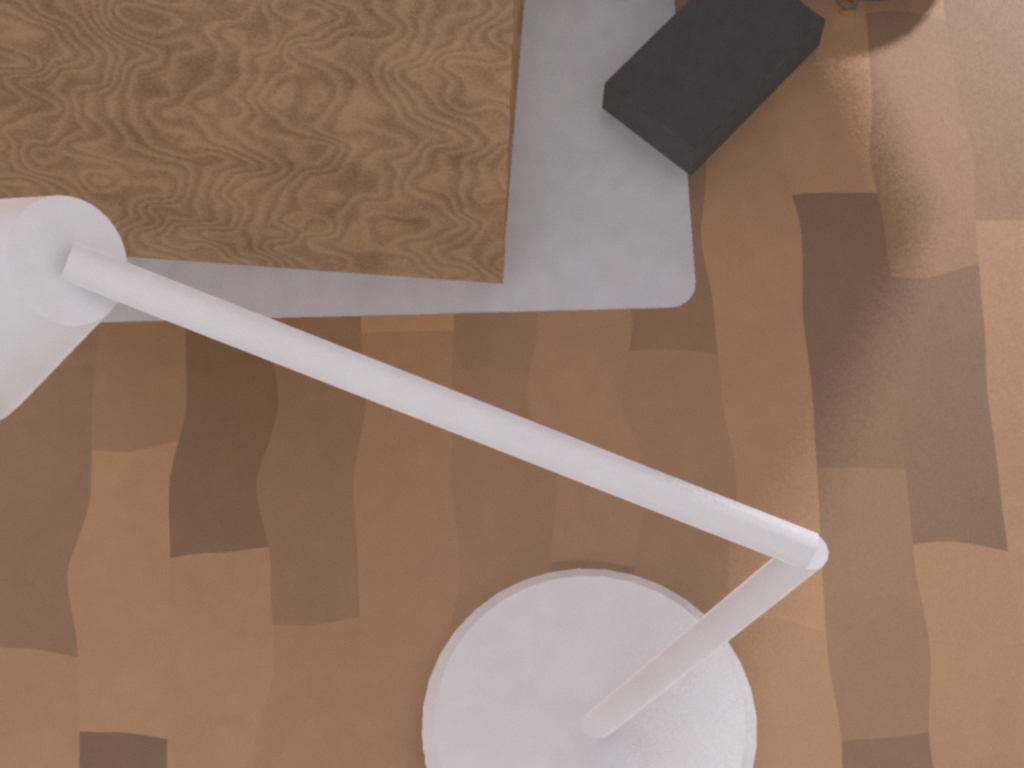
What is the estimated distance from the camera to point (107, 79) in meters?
1.016

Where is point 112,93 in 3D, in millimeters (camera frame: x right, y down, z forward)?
(-154, -112, 1026)

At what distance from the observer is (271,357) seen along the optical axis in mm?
805

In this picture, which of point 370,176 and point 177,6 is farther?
point 370,176

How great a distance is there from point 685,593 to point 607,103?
22.9 cm

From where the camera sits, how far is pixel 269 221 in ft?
3.651

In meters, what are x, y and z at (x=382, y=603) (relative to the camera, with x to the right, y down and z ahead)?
(-0.053, 0.090, 1.089)

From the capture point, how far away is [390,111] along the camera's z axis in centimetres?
102.3

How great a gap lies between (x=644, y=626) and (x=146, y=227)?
0.271 metres

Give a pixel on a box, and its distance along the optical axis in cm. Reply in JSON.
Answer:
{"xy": [709, 73], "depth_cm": 117.0}

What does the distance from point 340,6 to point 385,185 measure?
13.2 cm

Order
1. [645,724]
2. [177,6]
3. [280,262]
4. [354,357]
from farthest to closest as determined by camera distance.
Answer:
[280,262]
[645,724]
[177,6]
[354,357]

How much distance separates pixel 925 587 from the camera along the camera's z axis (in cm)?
109.7

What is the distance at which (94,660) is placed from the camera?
3.533 feet

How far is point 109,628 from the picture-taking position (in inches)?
42.62

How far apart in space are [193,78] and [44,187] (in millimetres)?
119

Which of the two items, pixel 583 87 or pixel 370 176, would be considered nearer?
pixel 370 176

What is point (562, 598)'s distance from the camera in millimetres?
1073
